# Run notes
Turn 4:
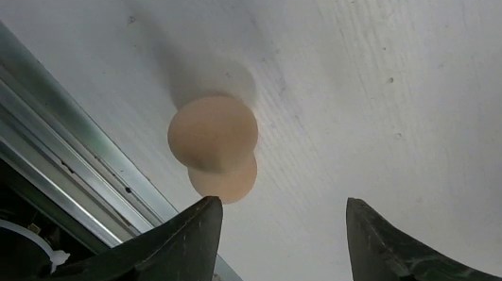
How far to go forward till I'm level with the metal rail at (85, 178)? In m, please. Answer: 0.041
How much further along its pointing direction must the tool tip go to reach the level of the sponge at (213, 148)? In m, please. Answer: 0.022
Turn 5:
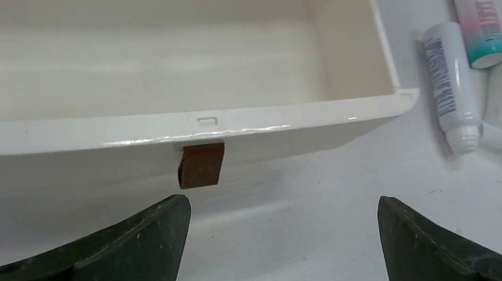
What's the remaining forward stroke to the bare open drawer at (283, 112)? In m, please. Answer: 0.055
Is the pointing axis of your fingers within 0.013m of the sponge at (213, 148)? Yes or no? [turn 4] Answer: no
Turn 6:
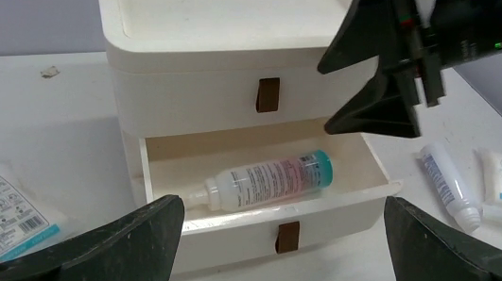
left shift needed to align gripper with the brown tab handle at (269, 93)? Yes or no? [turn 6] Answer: yes
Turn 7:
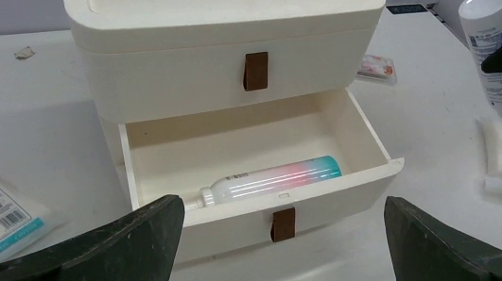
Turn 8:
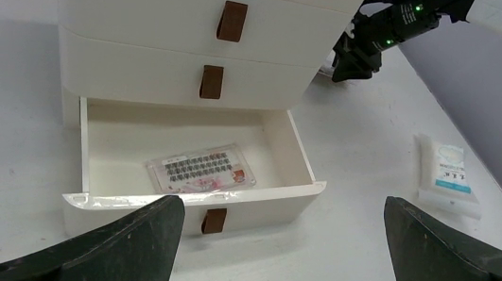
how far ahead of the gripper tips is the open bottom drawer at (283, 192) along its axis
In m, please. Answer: 0.150
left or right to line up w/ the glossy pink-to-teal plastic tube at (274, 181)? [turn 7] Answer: left
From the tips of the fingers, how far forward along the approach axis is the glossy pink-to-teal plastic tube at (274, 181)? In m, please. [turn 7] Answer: 0.129
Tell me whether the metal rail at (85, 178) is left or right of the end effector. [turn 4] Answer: left
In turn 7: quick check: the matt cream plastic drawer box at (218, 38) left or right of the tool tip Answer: left
